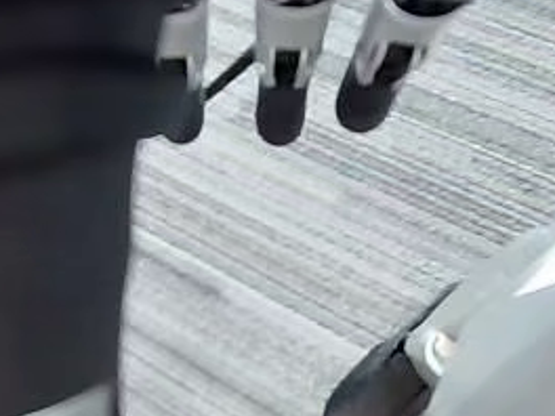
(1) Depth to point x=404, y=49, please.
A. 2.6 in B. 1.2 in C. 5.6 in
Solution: C
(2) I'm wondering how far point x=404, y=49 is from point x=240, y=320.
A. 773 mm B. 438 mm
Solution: B
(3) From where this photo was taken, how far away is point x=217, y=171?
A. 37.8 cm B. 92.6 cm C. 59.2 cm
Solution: C
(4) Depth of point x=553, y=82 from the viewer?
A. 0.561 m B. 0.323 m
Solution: A
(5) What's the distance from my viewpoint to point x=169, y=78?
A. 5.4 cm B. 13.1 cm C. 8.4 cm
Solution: A
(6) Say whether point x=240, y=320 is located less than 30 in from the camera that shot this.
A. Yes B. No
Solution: A
